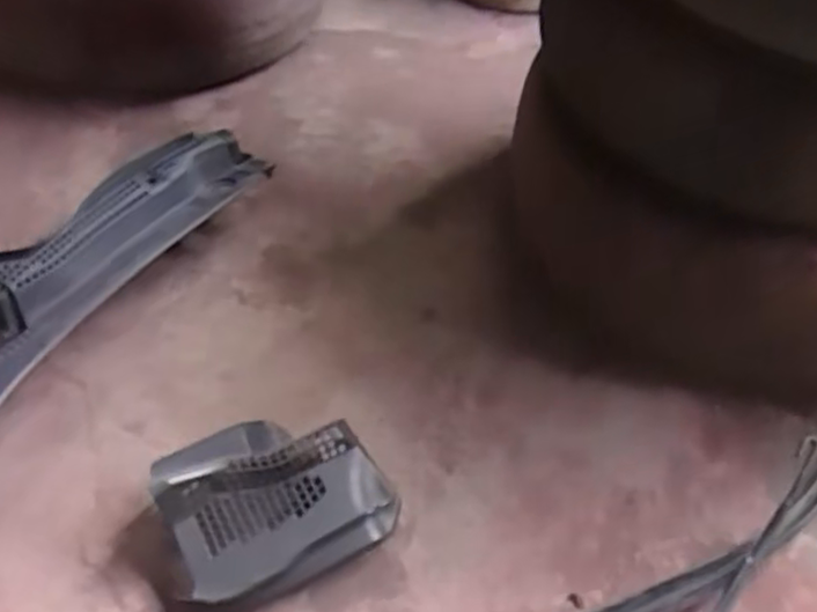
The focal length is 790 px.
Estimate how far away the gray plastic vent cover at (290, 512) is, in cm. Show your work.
Edge pixels: (154, 502), (399, 502)
Real size: about 21.7 cm
Size in pixels = 399 - 154 = 245 px
Depth = focal length * real size / size in pixels = 790 * 21.7 / 245 = 70.0 cm
